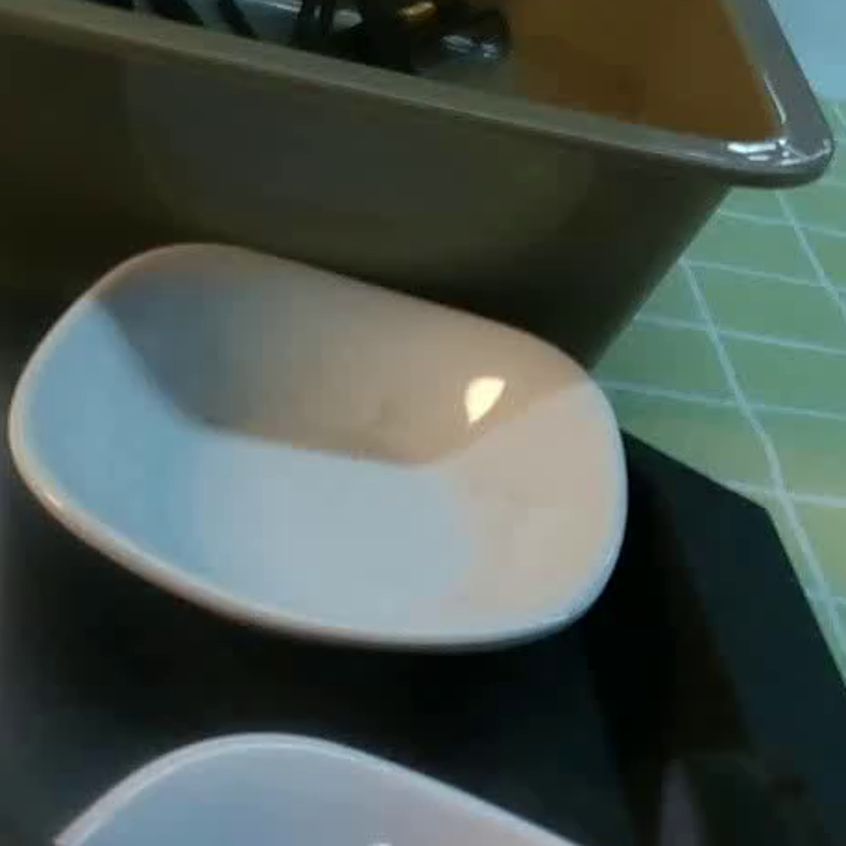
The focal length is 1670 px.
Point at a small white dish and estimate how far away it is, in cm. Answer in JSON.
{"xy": [313, 444], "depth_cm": 39.0}
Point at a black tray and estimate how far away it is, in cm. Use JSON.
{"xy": [682, 693], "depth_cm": 33.2}
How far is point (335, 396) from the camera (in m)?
0.394
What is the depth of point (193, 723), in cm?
31.5
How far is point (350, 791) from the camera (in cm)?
27.6
